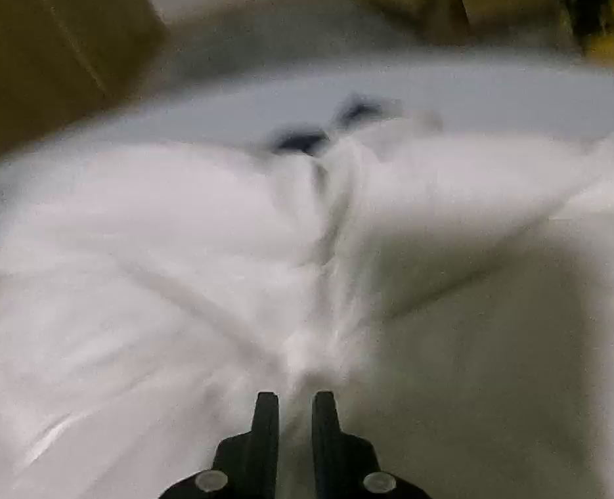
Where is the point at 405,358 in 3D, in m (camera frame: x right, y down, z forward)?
(0.040, 0.043, 0.157)

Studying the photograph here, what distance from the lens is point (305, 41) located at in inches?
44.35

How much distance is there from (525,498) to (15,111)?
1055 millimetres

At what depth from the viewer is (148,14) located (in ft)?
4.347

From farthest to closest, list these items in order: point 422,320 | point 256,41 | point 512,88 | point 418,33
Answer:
1. point 256,41
2. point 418,33
3. point 512,88
4. point 422,320

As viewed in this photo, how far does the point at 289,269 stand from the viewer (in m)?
0.192

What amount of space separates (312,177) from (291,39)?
112.9 cm

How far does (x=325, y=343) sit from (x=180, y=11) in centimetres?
164.8

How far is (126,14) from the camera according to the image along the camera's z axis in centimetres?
118.4

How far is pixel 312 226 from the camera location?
0.199m

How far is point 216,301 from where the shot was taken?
0.190 metres

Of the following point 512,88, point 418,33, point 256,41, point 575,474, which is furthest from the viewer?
point 256,41

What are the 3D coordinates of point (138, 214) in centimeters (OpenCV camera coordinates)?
(-9.5, -2.2, 21.8)

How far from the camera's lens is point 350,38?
1.084m

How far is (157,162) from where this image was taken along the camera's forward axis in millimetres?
227

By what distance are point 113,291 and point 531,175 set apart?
232 millimetres

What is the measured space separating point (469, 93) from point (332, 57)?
877 mm

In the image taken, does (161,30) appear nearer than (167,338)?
No

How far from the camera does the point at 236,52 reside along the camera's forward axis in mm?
1182

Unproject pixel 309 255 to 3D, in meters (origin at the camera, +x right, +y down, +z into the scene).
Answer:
(0.001, 0.003, 0.193)

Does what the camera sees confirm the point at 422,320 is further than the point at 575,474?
Yes

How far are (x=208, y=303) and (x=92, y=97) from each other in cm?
110.7

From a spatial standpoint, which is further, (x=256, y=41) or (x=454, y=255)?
(x=256, y=41)
